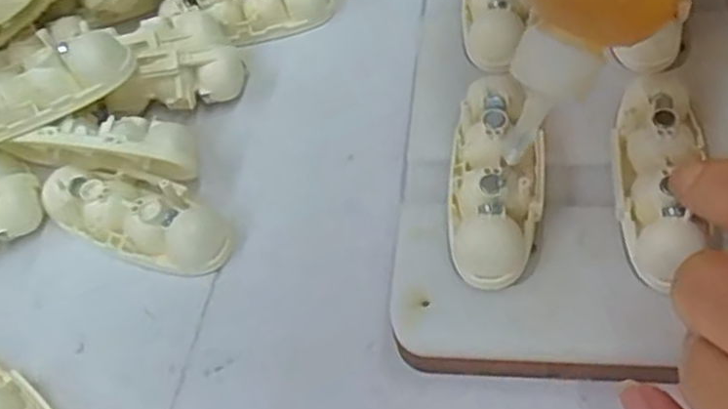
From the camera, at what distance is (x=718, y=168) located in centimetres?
17.3

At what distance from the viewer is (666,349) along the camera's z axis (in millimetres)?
190

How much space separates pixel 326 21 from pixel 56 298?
0.430ft

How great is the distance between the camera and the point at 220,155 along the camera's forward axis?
10.36 inches

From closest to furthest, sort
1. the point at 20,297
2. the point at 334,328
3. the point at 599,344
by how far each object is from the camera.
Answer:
the point at 599,344, the point at 334,328, the point at 20,297

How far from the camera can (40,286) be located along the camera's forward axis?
24.8 cm

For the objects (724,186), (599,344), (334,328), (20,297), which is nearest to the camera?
(724,186)

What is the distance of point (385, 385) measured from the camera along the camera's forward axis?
210 mm

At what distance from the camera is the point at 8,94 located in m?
0.245

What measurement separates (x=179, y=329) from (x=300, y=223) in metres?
0.047

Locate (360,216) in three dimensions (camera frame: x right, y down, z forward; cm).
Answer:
(-0.1, 0.3, 24.3)

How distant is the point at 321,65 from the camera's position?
0.279 m

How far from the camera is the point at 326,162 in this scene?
10.10 inches

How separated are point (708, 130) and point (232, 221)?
5.70 inches

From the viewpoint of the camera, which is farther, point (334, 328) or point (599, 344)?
point (334, 328)

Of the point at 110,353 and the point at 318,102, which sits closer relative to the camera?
the point at 110,353

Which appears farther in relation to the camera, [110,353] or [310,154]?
[310,154]

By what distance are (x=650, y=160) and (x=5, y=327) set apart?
19.1 cm

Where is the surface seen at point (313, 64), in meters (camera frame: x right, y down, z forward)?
(-0.018, -0.050, 0.280)

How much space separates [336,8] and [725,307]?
19.6 cm

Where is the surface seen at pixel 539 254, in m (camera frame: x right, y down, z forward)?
(0.046, 0.013, 0.203)

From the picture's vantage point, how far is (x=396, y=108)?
0.856ft

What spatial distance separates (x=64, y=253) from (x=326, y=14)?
0.122 m
